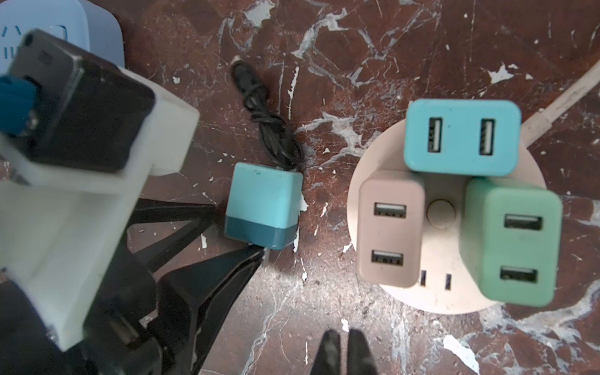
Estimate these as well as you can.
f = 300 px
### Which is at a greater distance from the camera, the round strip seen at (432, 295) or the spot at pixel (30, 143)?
The round strip seen at (432, 295) is deeper.

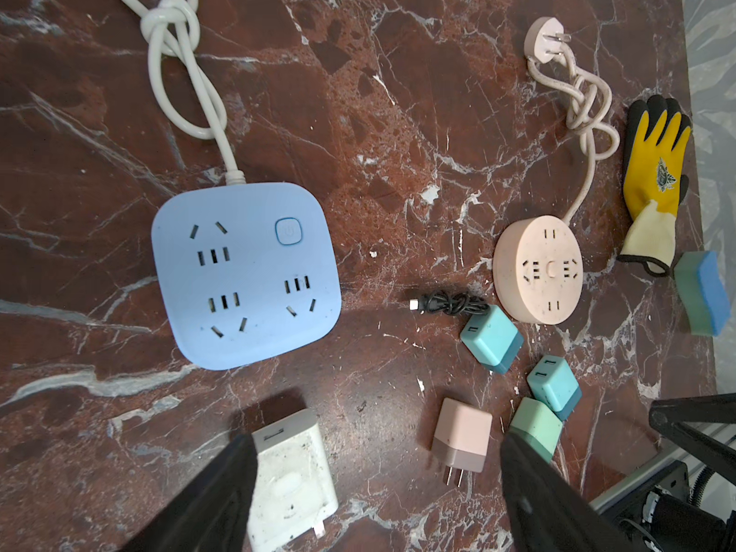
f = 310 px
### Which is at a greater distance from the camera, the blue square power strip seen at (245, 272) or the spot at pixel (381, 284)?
The spot at pixel (381, 284) is deeper.

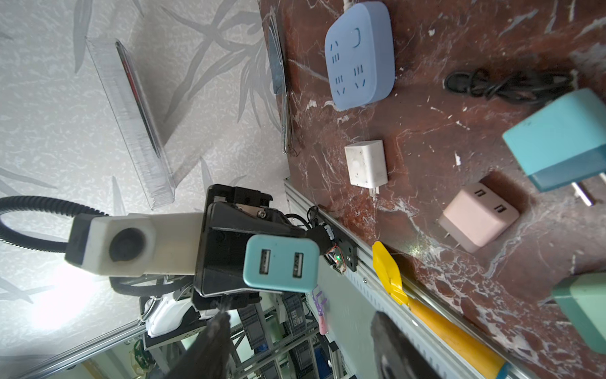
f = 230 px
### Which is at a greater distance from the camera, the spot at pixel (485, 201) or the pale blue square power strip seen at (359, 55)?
The pale blue square power strip seen at (359, 55) is deeper.

